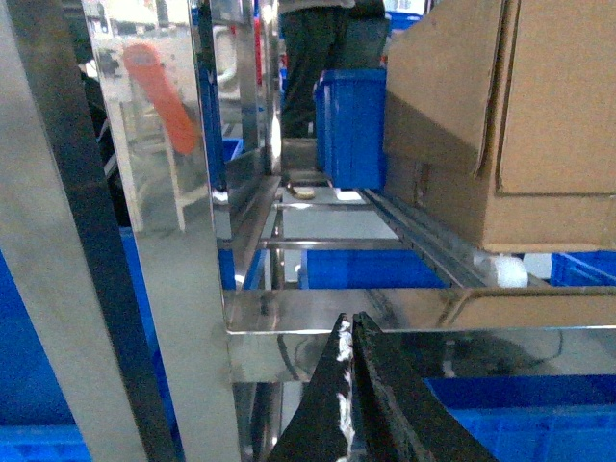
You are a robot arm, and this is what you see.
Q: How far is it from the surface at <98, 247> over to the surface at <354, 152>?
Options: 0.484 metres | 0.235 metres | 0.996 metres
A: 0.484 metres
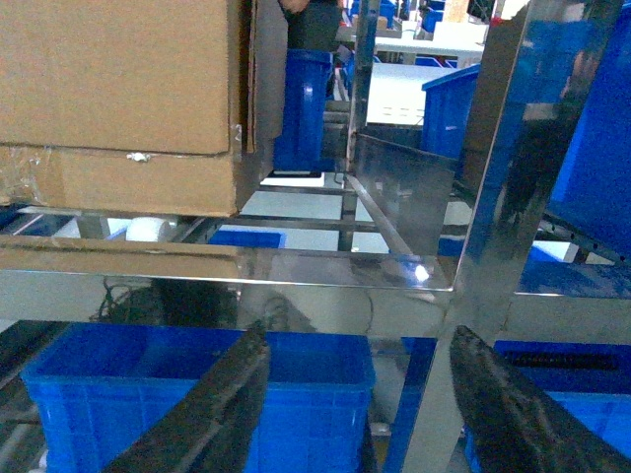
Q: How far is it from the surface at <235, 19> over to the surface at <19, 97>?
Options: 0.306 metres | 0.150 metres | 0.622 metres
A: 0.150 metres
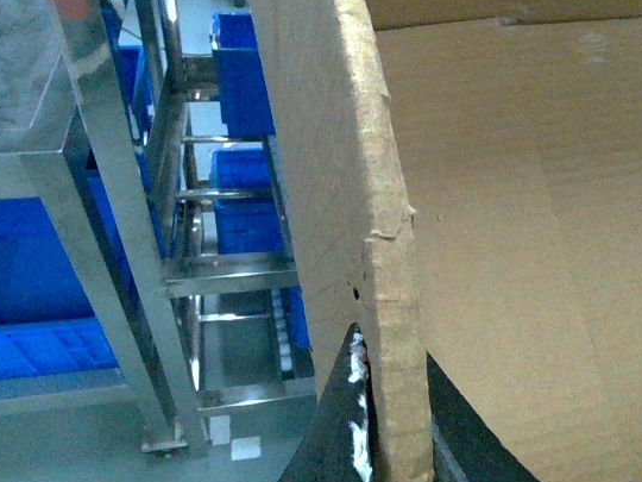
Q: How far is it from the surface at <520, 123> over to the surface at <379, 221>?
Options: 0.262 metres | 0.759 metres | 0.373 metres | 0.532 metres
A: 0.262 metres
